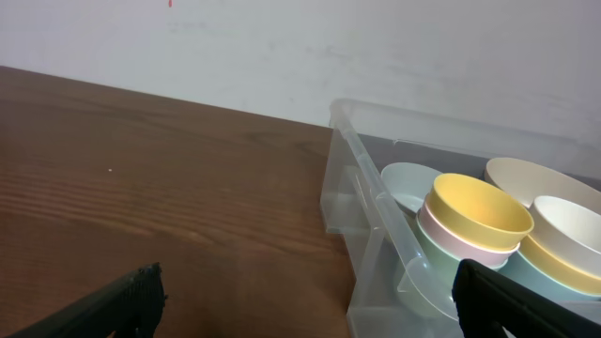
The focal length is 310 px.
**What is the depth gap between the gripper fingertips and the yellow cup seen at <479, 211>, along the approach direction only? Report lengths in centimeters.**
13.5 centimeters

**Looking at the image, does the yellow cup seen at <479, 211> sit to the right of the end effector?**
yes

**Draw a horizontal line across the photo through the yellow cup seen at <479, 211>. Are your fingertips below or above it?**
below

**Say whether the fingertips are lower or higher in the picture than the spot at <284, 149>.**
lower

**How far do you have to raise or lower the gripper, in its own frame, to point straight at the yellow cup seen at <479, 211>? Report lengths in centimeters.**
down 6.6 centimeters

